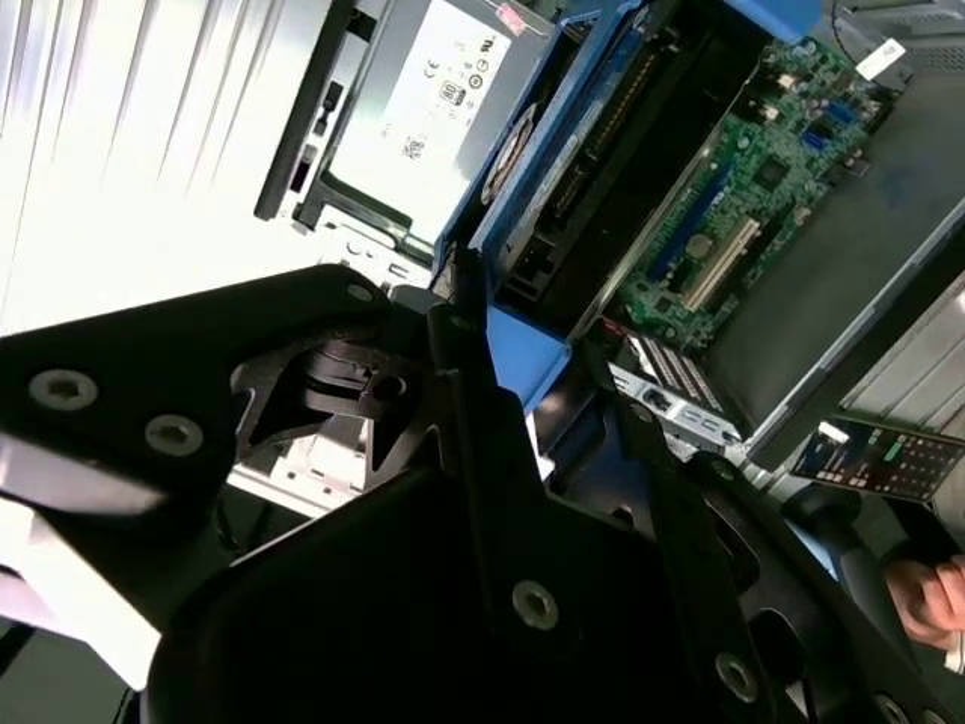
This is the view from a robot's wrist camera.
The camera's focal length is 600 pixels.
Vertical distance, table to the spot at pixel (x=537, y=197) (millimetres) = 345
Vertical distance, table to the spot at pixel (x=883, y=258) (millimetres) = 127
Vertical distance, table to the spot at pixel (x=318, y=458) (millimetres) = 18
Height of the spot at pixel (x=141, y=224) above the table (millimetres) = 0
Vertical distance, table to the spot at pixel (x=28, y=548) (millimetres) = 443
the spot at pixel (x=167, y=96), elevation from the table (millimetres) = 0
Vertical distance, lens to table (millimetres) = 491
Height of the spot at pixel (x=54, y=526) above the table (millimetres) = 444
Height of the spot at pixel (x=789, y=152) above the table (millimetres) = 17
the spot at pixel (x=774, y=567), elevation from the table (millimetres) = 415
